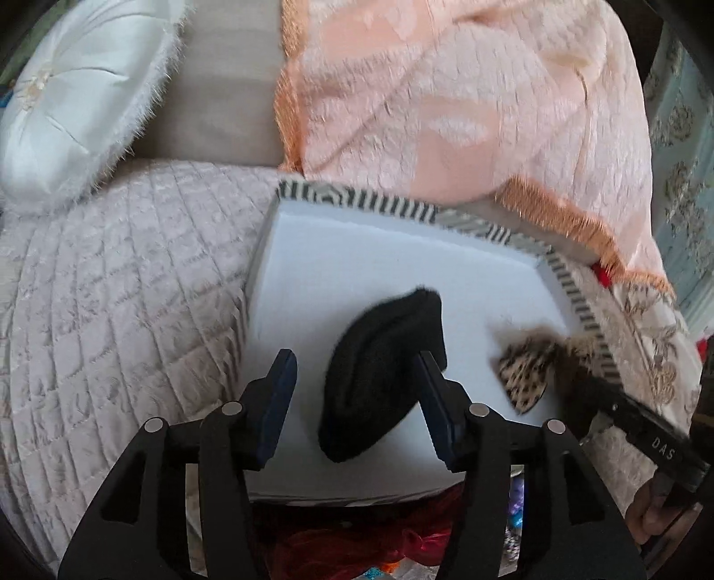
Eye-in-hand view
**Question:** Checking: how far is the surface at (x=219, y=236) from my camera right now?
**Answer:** approx. 21.0 centimeters

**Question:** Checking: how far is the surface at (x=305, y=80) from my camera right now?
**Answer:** approx. 22.5 centimeters

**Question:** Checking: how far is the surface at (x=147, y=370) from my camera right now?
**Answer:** approx. 12.5 centimeters

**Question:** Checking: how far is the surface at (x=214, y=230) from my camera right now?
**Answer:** approx. 21.3 centimeters

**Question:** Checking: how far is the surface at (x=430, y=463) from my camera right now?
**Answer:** approx. 12.8 centimeters

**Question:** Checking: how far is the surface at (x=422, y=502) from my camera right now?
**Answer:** approx. 10.6 centimeters

